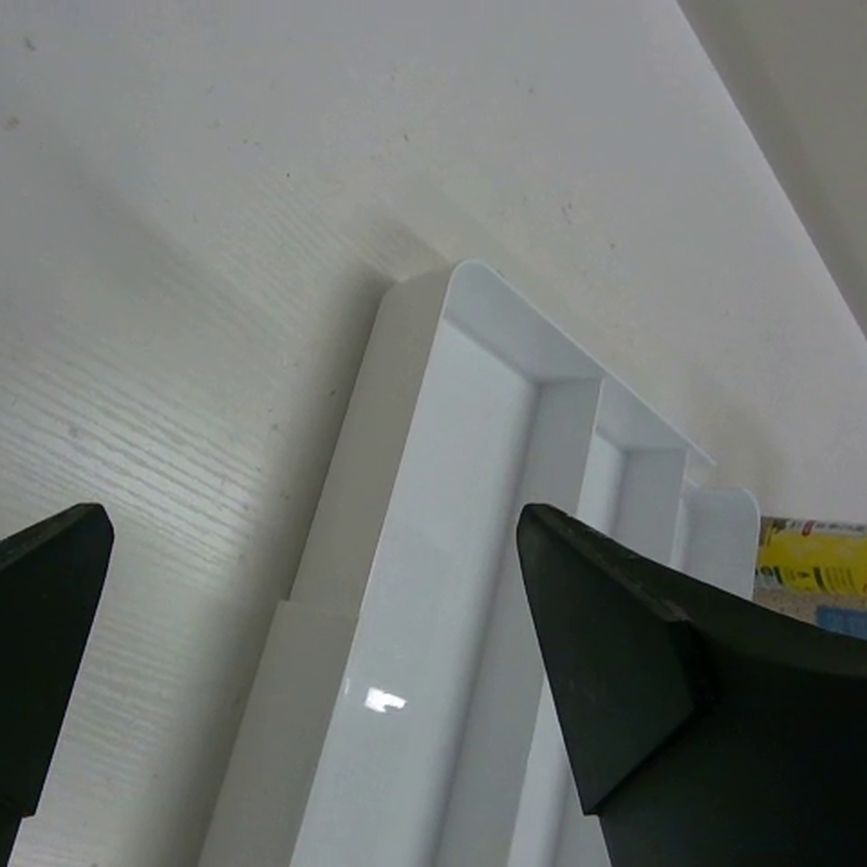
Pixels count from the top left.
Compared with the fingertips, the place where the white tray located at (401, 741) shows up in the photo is lower.
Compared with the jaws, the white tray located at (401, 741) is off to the right.
